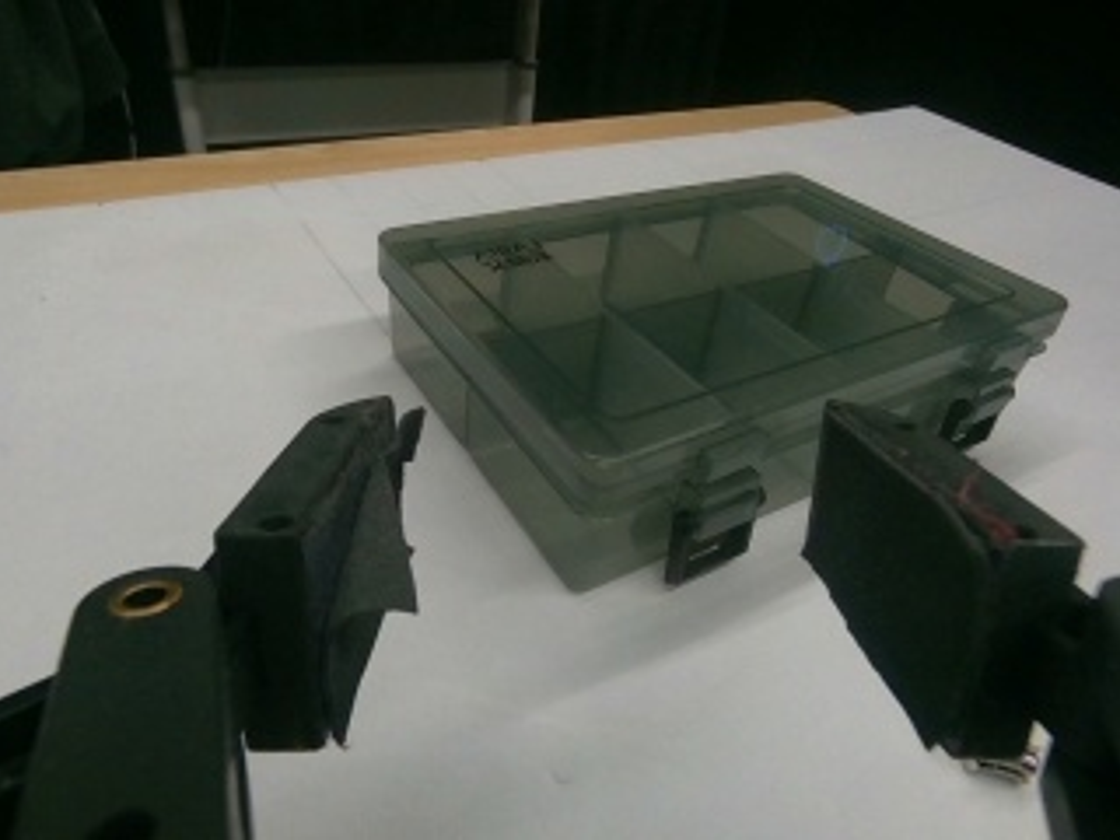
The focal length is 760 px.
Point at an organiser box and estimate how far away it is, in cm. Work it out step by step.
Pixel: (719, 344)
Edge pixels: (437, 418), (1051, 333)
Span in the image = √((1051 − 437)² + (418 − 333)²) = 620 px
Actual span ≈ 20.9 cm
Distance = focal length × actual span ÷ span in the image = 760 × 20.9 ÷ 620 = 25.6 cm
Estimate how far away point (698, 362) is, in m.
0.28
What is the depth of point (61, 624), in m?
0.18
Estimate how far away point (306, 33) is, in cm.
149.7
